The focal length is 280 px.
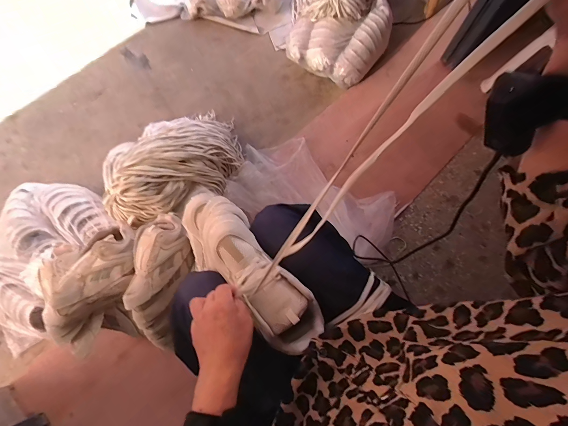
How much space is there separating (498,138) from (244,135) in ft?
3.33

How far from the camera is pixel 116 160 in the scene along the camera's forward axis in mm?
745

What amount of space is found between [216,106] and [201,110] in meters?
0.06

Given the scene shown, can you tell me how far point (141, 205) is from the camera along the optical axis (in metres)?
0.71

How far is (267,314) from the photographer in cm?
40.7

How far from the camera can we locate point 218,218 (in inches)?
18.97

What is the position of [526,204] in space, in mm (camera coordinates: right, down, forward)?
(236, -8, 269)

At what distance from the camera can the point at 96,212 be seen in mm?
869

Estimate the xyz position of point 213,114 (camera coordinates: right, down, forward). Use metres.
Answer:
(-0.291, -0.408, 1.151)

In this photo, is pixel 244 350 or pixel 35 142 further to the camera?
pixel 35 142

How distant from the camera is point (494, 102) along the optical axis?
212 mm

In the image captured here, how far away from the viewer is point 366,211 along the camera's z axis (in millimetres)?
919

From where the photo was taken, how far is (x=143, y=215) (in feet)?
2.37

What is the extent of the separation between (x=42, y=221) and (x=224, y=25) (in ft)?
3.96

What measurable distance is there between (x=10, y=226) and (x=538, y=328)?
4.003 ft

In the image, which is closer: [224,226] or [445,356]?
[445,356]

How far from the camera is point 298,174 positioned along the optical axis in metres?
1.05

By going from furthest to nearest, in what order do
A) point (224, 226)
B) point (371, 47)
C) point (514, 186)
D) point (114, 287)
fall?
point (371, 47) > point (114, 287) > point (224, 226) > point (514, 186)

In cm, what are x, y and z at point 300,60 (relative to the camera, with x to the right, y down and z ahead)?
(7.2, -65.8, 119.6)

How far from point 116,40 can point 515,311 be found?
7.288 ft

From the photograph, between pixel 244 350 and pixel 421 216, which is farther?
pixel 421 216

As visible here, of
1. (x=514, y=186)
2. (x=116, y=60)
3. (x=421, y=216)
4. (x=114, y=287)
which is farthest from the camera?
(x=116, y=60)

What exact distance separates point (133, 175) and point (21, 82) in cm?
167.7
